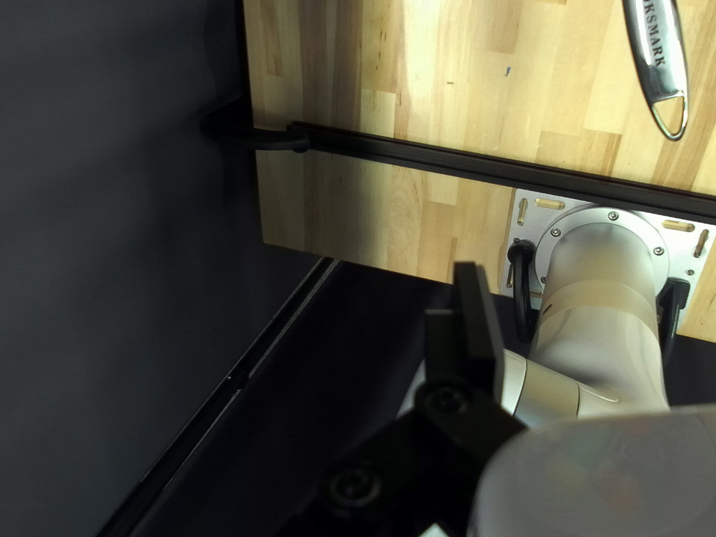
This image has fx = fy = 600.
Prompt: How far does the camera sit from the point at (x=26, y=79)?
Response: ~475 millimetres

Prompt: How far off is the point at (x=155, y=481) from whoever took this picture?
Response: ~727 millimetres

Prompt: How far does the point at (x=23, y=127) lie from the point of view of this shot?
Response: ~479 millimetres

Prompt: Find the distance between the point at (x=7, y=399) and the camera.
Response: ~510 millimetres

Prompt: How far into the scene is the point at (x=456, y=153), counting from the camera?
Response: ~573 millimetres

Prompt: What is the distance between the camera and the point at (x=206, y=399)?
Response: ~831 millimetres

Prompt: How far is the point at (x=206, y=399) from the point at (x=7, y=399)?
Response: ~338 millimetres

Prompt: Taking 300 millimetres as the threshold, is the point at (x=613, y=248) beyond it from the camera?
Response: yes

